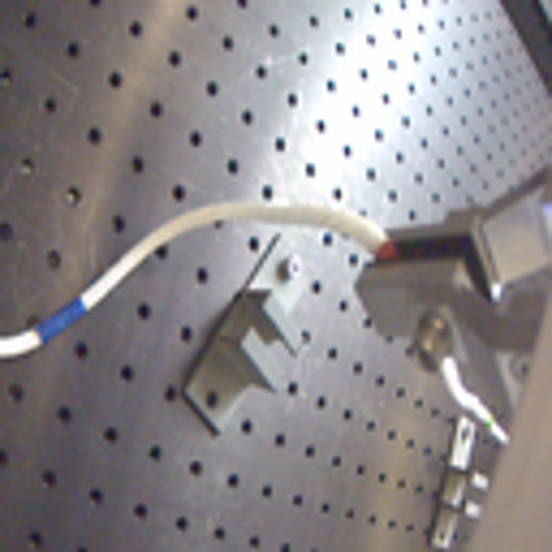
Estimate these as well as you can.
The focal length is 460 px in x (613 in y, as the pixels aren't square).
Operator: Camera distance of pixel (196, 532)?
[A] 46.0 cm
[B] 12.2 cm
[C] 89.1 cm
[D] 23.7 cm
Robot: [D] 23.7 cm
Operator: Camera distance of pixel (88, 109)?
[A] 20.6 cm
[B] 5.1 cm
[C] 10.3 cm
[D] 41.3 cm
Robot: [A] 20.6 cm
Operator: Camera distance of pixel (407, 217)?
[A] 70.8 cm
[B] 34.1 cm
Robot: [B] 34.1 cm
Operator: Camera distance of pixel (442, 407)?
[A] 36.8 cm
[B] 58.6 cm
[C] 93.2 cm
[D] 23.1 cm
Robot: [A] 36.8 cm
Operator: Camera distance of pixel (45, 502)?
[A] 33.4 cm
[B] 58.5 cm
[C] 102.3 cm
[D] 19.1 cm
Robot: [D] 19.1 cm
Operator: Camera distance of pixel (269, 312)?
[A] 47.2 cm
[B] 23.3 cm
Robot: [B] 23.3 cm
